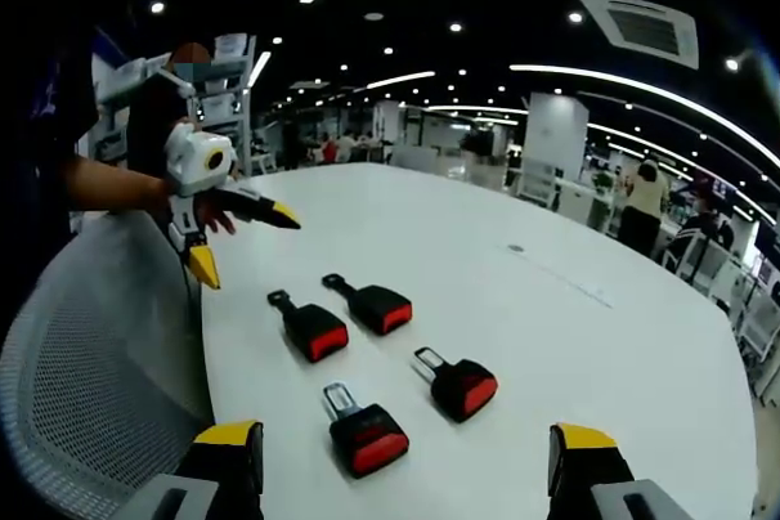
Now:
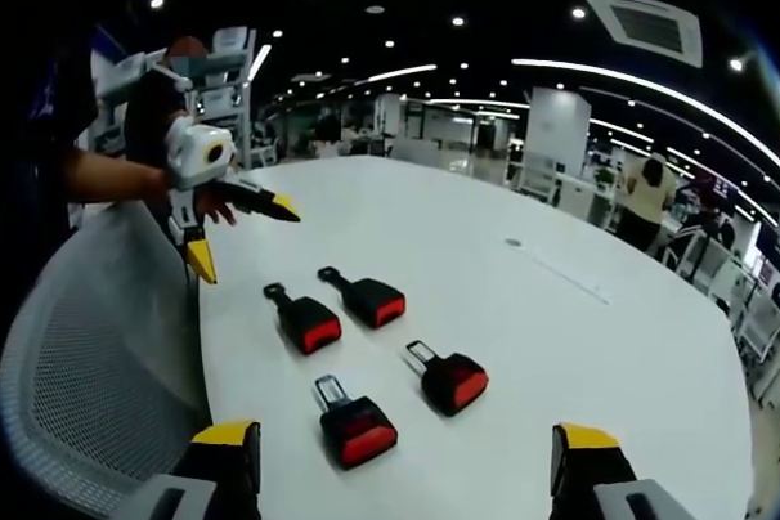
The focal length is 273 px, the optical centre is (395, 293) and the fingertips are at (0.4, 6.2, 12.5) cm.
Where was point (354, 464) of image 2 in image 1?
[365, 472]
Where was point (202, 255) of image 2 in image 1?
[205, 260]
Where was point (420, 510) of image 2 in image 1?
[432, 517]
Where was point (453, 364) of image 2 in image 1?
[463, 371]
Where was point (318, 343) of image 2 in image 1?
[325, 350]
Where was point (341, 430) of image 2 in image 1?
[351, 438]
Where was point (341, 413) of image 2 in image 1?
[351, 422]
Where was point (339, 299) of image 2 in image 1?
[344, 306]
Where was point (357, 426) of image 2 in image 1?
[367, 434]
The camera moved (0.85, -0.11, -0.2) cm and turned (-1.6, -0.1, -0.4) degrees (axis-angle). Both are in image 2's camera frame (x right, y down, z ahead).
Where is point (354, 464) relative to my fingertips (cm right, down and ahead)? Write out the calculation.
Same point in image 1: (365, 472)
Lens distortion: too large to triangulate
Depth by eye ≈ 17.9 cm
Right of the camera ≈ -3.2 cm
Down from the camera ≈ 13.1 cm
From the fingertips = (right, down, depth) - fingertips = (-3.2, 13.1, 17.9) - (0.4, 6.2, 12.5) = (-3.6, 6.9, 5.4) cm
Between the fingers? no
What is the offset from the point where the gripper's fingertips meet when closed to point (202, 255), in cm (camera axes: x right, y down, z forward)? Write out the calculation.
Same point in image 1: (205, 260)
Lens distortion: too large to triangulate
Depth by eye ≈ 22.1 cm
Right of the camera ≈ -19.2 cm
Down from the camera ≈ -3.8 cm
From the fingertips = (right, down, depth) - fingertips = (-19.2, -3.8, 22.1) - (0.4, 6.2, 12.5) = (-19.6, -10.0, 9.6) cm
Between the fingers? no
